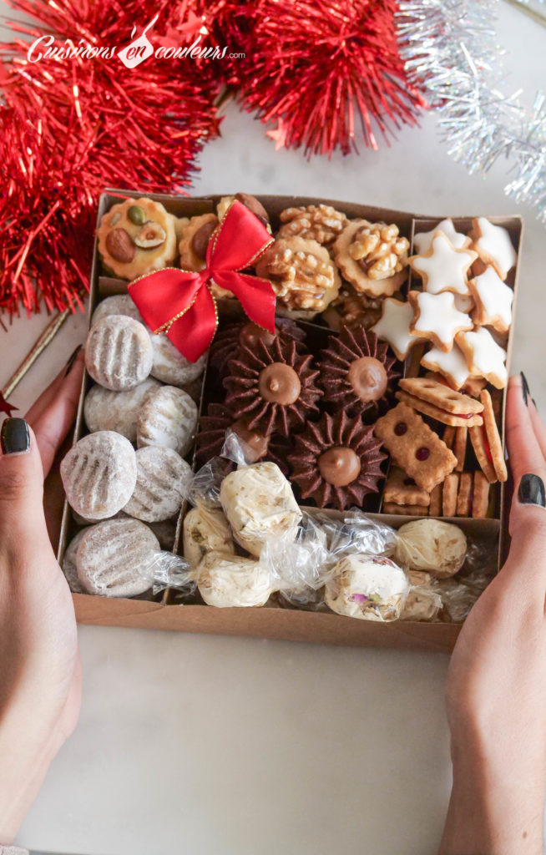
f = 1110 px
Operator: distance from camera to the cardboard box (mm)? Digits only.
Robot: 564
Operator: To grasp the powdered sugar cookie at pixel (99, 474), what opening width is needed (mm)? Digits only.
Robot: 39
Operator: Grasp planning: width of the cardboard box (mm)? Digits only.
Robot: 230
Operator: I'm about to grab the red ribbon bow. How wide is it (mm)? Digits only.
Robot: 79
